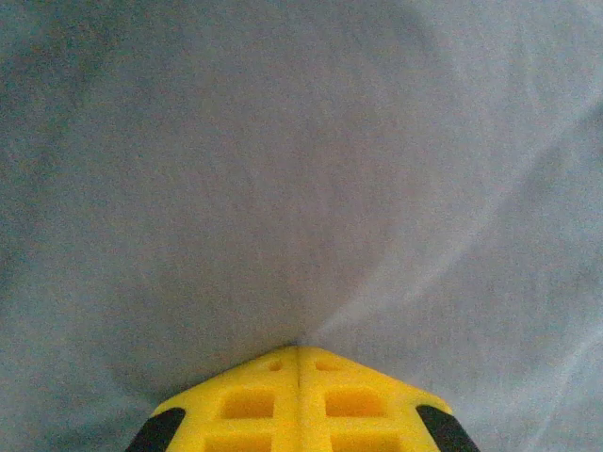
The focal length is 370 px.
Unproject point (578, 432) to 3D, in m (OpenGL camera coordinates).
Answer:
(0.114, -0.083, -0.148)

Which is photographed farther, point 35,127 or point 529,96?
point 529,96

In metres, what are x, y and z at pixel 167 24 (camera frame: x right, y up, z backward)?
(-0.026, 0.041, -0.073)

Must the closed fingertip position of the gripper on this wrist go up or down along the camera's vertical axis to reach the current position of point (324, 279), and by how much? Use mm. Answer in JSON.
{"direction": "up", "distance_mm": 22}

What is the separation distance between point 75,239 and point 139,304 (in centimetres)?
1.8

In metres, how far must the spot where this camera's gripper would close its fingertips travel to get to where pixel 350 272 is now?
0.027

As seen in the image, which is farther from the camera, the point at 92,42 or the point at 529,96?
the point at 529,96

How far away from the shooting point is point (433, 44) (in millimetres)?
97

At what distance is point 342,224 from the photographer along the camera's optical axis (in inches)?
3.72

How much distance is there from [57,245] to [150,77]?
0.124ft

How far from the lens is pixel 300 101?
8.6cm

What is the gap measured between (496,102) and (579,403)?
0.412 feet

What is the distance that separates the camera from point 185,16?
0.074 meters

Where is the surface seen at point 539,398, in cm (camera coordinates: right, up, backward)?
(9.0, -6.4, -13.6)

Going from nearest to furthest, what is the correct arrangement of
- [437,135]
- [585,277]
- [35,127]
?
1. [35,127]
2. [437,135]
3. [585,277]

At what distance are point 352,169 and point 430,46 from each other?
40mm

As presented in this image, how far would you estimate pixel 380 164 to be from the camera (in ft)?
0.315

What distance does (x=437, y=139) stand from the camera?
4.02 inches

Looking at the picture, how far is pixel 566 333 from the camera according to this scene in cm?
13.7

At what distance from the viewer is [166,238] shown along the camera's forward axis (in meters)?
0.079

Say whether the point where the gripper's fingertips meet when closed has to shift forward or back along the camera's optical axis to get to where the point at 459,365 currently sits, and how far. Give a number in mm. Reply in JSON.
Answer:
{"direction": "forward", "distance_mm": 25}

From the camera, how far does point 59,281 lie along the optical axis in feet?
0.237

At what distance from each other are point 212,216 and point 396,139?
0.169 ft

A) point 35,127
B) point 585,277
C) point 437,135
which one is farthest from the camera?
point 585,277

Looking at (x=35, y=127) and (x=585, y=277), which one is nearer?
(x=35, y=127)

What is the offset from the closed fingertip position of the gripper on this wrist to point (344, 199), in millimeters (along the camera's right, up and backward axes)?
(11, 42, -1)

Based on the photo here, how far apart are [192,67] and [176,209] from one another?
3.0 cm
